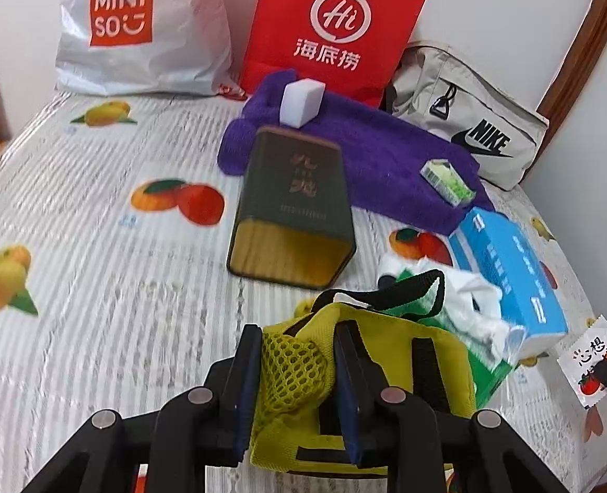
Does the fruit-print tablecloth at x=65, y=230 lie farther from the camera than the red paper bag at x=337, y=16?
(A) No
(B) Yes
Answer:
A
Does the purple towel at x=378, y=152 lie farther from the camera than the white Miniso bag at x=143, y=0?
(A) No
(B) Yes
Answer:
B
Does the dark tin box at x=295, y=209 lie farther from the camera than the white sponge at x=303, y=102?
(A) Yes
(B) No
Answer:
B
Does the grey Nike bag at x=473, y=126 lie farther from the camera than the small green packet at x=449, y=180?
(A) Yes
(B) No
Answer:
A
